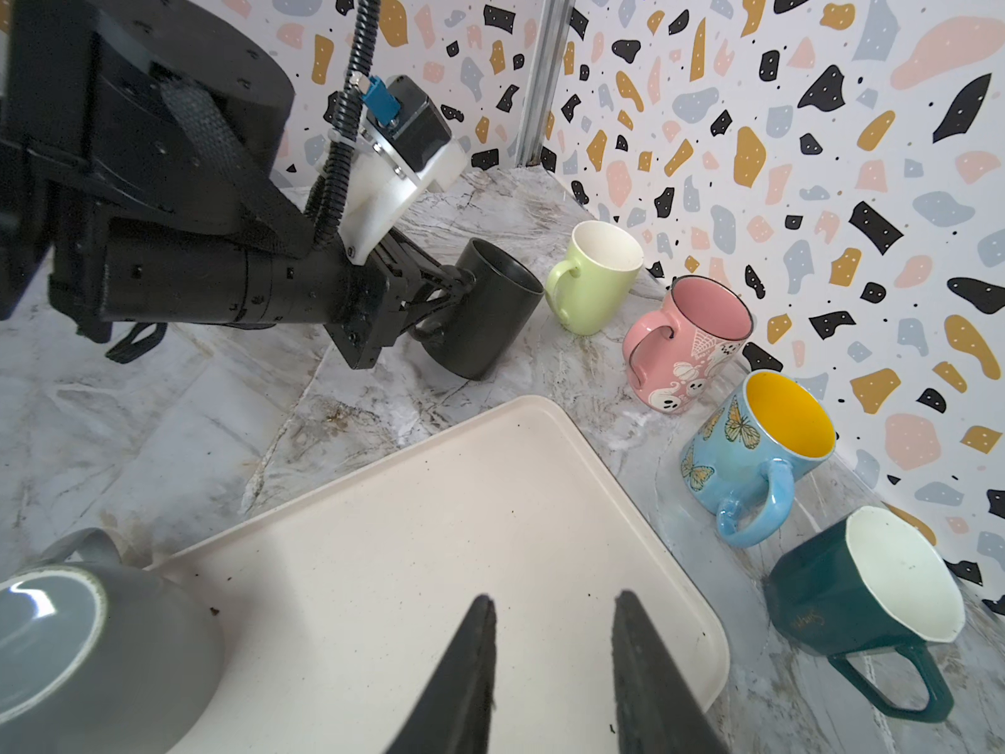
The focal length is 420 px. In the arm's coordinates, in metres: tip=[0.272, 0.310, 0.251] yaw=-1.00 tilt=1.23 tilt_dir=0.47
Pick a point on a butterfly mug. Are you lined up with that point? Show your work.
Butterfly mug: at (767, 435)
Spot straight below the gripper: (453, 731)
Offset right in the image ≈ 0.204 m
Offset up in the image ≈ 0.161 m
Image right, in the arm's axes = (cos(yaw), sin(yaw)) = (cos(-1.00), sin(-1.00)) = (0.540, -0.841)
Image up, in the arm's axes = (-sin(yaw), cos(yaw)) = (0.841, 0.540)
Move = offset right × image right + offset up × image up = 0.204 × (0.540, -0.841) + 0.161 × (0.841, 0.540) = (0.246, -0.085) m
Target = tip + move = (0.272, 0.310) + (0.246, -0.085) = (0.518, 0.225) m
Length of the move = √(0.246² + (-0.085)²) = 0.260 m
Lined up (within 0.02 m)? 0.260 ≥ 0.02, so no
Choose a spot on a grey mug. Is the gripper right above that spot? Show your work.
Grey mug: at (93, 650)
Spot straight below the gripper: (453, 731)
Offset right in the image ≈ -0.150 m
Offset up in the image ≈ 0.013 m
Image right, in the arm's axes = (cos(yaw), sin(yaw)) = (cos(-1.00), sin(-1.00)) = (0.540, -0.841)
Image up, in the arm's axes = (-sin(yaw), cos(yaw)) = (0.841, 0.540)
Move = offset right × image right + offset up × image up = -0.150 × (0.540, -0.841) + 0.013 × (0.841, 0.540) = (-0.070, 0.133) m
Target = tip + move = (0.272, 0.310) + (-0.070, 0.133) = (0.202, 0.443) m
Length of the move = √((-0.070)² + 0.133²) = 0.150 m
Lined up (within 0.02 m)? 0.150 ≥ 0.02, so no
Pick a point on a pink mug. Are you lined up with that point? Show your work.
Pink mug: at (684, 338)
Spot straight below the gripper: (453, 731)
Offset right in the image ≈ 0.162 m
Offset up in the image ≈ 0.262 m
Image right, in the arm's axes = (cos(yaw), sin(yaw)) = (cos(-1.00), sin(-1.00)) = (0.540, -0.841)
Image up, in the arm's axes = (-sin(yaw), cos(yaw)) = (0.841, 0.540)
Move = offset right × image right + offset up × image up = 0.162 × (0.540, -0.841) + 0.262 × (0.841, 0.540) = (0.308, 0.005) m
Target = tip + move = (0.272, 0.310) + (0.308, 0.005) = (0.580, 0.315) m
Length of the move = √(0.308² + 0.005²) = 0.308 m
Lined up (within 0.02 m)? 0.308 ≥ 0.02, so no
